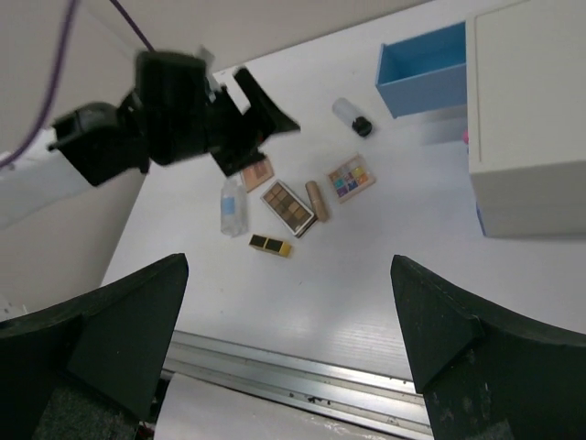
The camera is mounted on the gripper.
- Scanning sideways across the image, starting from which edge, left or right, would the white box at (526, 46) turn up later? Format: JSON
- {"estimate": "left"}
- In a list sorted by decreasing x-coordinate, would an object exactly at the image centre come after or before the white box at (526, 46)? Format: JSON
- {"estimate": "after"}
